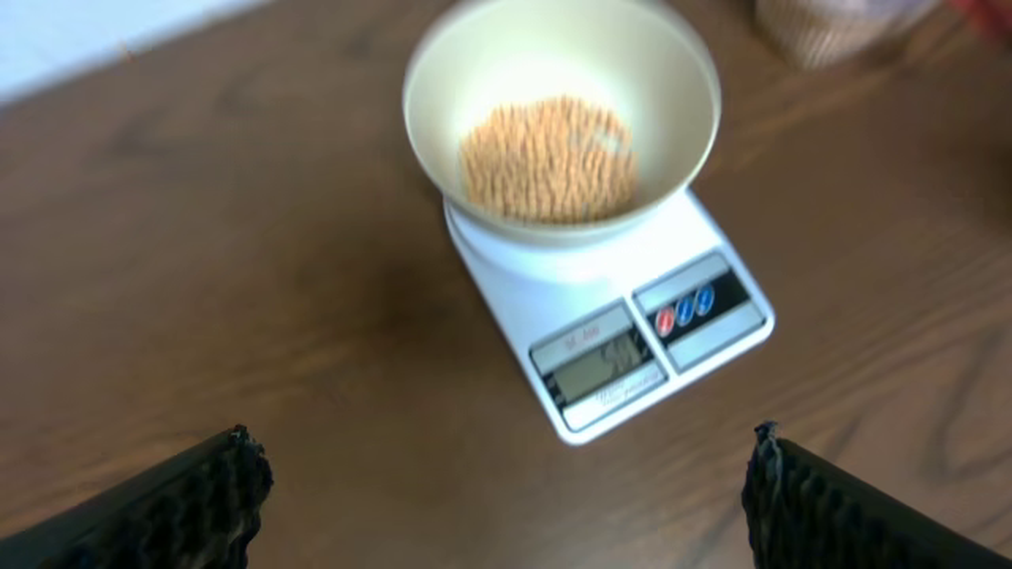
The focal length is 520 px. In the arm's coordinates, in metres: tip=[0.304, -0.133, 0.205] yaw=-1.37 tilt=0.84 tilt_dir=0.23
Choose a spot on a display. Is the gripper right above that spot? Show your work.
Display: pixel (620, 354)
Spot straight below the gripper: (519, 483)
Gap right in the image ≈ 0.059 m
Gap up in the image ≈ 0.072 m
Image right, in the arm's axes = (cos(yaw), sin(yaw)) = (cos(-1.37), sin(-1.37)) = (0.199, -0.980)
Image up, in the arm's axes = (-sin(yaw), cos(yaw)) = (0.980, 0.199)
Move = gap right * image right + gap up * image up = 0.059 * (0.199, -0.980) + 0.072 * (0.980, 0.199) = (0.082, -0.043) m
New position = tip + move = (0.304, -0.133) + (0.082, -0.043) = (0.386, -0.176) m
Distance to move = sqrt(0.082^2 + (-0.043)^2) = 0.093 m
Lined up (within 0.02 m)? 0.093 >= 0.02, so no
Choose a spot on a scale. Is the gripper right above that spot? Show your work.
Scale: pixel (626, 313)
Spot straight below the gripper: (519, 483)
Gap right in the image ≈ 0.064 m
Gap up in the image ≈ 0.096 m
Image right, in the arm's axes = (cos(yaw), sin(yaw)) = (cos(-1.37), sin(-1.37)) = (0.199, -0.980)
Image up, in the arm's axes = (-sin(yaw), cos(yaw)) = (0.980, 0.199)
Move = gap right * image right + gap up * image up = 0.064 * (0.199, -0.980) + 0.096 * (0.980, 0.199) = (0.107, -0.044) m
New position = tip + move = (0.304, -0.133) + (0.107, -0.044) = (0.411, -0.177) m
Distance to move = sqrt(0.107^2 + (-0.044)^2) = 0.116 m
Lined up (within 0.02 m)? 0.116 >= 0.02, so no
